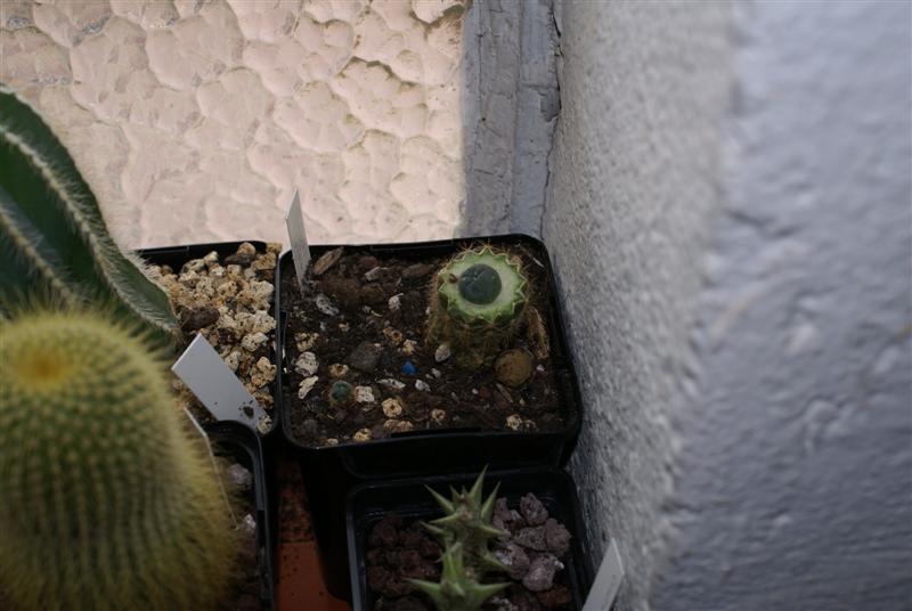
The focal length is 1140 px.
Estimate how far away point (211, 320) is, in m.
0.433
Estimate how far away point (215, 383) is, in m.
0.360
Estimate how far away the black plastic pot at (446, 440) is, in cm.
36.2
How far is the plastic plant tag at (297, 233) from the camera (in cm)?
39.9
